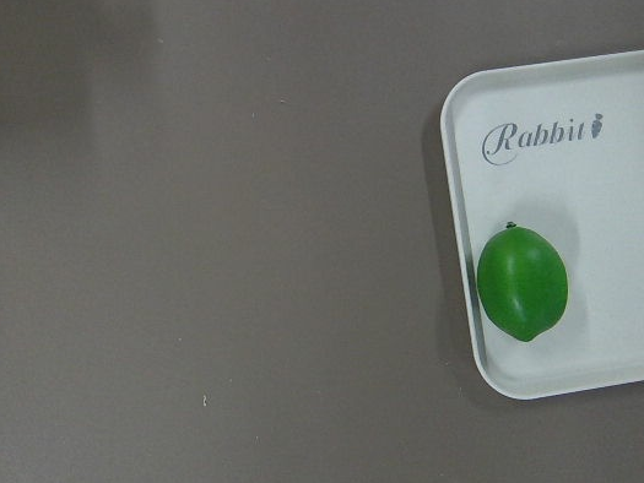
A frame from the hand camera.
[request] what is distance of the point at (334, 291) to the camera
Use a full sentence.
[reply] The camera is separated from the point at (334, 291) by 0.385 m.
[request] Depth estimate for the point at (610, 168), please. Use a full sentence.
[reply] Looking through the camera, the point at (610, 168) is about 0.397 m away.
[request] How far away from the viewer does the point at (488, 205) sit? Use a full sentence.
[reply] The camera is separated from the point at (488, 205) by 0.391 m.
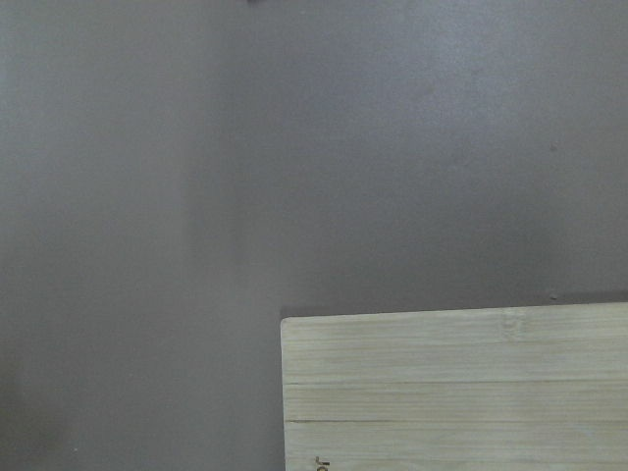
[request] what is distance of the point at (523, 301) to the camera
Use a full sentence.
[reply] The camera is separated from the point at (523, 301) by 0.288 m.
[request] Depth estimate for the point at (522, 83), please. Use a full sentence.
[reply] Looking through the camera, the point at (522, 83) is about 0.305 m away.
[request] How far away from the viewer does the point at (140, 55) sit? Use a full sentence.
[reply] The camera is separated from the point at (140, 55) by 0.367 m.
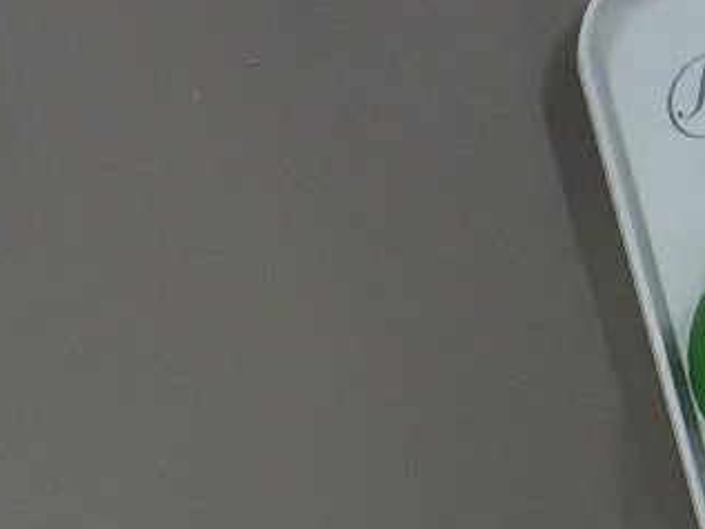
[request] what is distance of the point at (488, 358) to the camera
Use a full sentence.
[reply] The camera is separated from the point at (488, 358) by 0.345 m.
[request] Depth estimate for the point at (10, 38), please. Use a full sentence.
[reply] Looking through the camera, the point at (10, 38) is about 0.343 m away.
[request] How far away from the viewer does the point at (572, 347) sit? Use a full sentence.
[reply] The camera is separated from the point at (572, 347) by 0.348 m.
